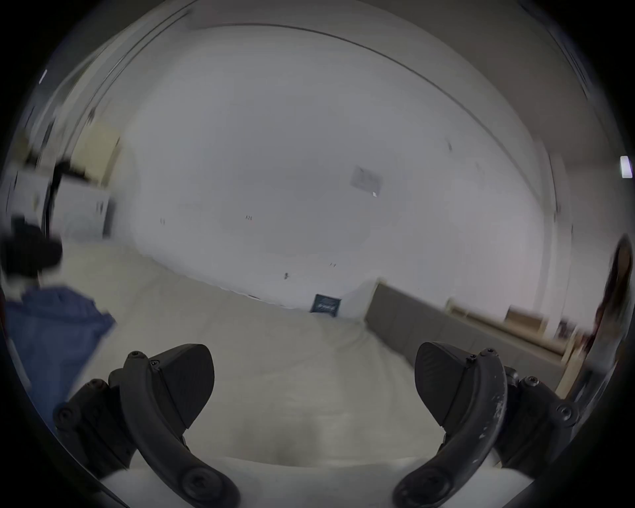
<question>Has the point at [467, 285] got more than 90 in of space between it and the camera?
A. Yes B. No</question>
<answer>B.</answer>
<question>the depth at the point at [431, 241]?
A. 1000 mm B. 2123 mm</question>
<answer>A.</answer>
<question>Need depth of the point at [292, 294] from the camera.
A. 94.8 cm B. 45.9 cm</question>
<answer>A.</answer>
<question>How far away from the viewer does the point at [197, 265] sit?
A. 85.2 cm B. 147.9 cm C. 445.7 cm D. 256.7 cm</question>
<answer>A.</answer>
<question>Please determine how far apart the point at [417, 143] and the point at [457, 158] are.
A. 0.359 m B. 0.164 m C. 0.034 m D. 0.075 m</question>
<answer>A.</answer>
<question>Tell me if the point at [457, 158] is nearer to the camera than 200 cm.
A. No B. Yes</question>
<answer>B.</answer>
